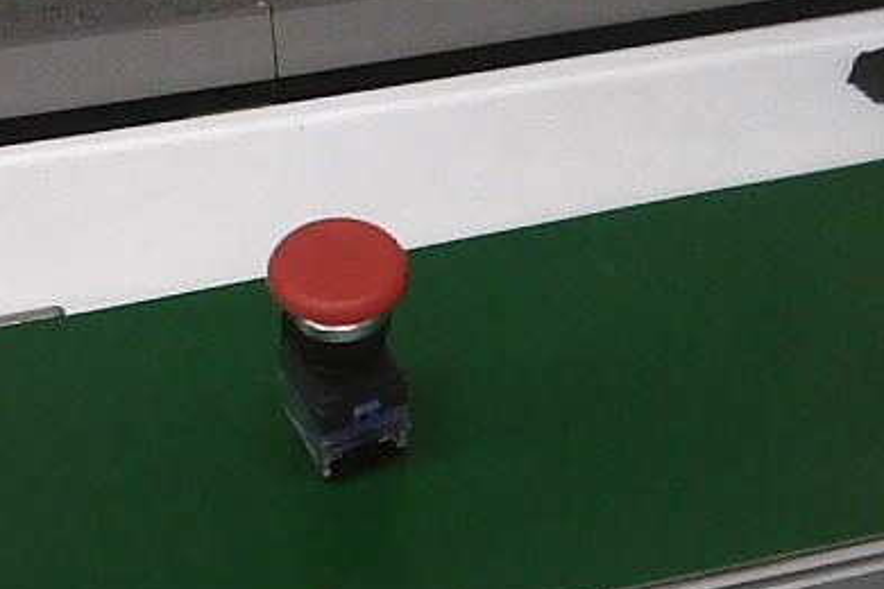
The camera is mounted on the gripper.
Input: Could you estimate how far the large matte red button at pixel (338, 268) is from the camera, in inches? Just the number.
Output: 11.5
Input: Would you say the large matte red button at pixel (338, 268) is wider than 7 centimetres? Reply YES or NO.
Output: NO.
